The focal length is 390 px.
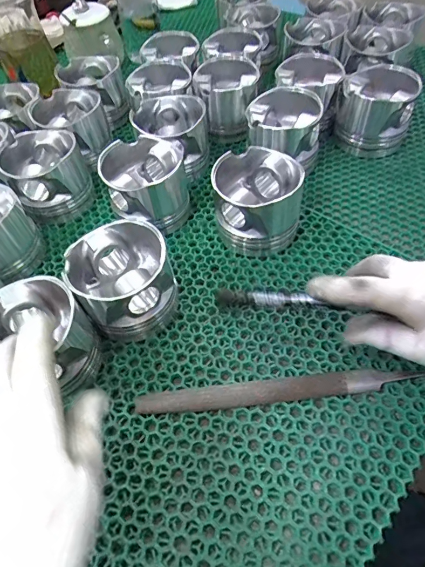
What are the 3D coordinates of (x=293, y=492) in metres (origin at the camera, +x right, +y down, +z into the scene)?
(0.059, 0.151, 0.281)

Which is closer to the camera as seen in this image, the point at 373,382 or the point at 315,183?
the point at 373,382

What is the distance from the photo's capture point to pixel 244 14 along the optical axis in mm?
609

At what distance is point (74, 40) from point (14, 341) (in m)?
0.57

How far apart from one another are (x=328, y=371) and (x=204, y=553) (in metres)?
0.17

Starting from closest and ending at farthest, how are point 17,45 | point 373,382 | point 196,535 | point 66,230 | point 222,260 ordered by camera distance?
point 196,535 → point 373,382 → point 222,260 → point 66,230 → point 17,45

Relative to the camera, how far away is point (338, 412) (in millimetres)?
310

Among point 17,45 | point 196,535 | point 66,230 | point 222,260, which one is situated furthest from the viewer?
point 17,45

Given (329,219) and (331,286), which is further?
(329,219)

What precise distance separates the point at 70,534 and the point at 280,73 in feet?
1.70

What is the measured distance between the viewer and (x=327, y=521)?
0.884 feet

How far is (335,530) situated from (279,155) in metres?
0.32

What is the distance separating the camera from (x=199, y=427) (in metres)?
0.31

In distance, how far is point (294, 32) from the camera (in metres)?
0.57

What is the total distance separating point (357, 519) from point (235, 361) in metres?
0.14

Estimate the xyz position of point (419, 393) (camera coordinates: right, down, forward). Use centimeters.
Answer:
(16.7, 8.9, 31.3)

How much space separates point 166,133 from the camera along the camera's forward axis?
444 millimetres

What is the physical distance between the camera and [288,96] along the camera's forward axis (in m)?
0.46

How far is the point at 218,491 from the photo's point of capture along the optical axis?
28.5cm

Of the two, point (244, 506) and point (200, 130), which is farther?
point (200, 130)

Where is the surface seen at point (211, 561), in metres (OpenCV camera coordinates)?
(-0.001, 0.187, 0.262)

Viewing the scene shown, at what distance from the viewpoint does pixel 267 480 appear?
28.7cm

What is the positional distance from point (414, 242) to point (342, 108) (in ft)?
0.62
